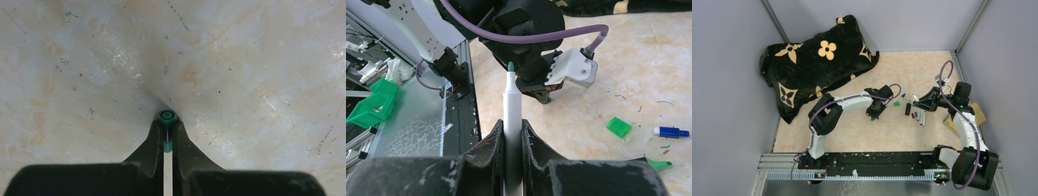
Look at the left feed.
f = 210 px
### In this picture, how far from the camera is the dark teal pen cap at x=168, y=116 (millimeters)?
139

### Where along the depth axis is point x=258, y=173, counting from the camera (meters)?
0.034

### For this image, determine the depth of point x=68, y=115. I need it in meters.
0.147

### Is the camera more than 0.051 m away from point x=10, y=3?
Yes

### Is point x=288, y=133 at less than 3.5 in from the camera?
No

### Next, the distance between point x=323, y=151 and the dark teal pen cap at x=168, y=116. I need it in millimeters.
128

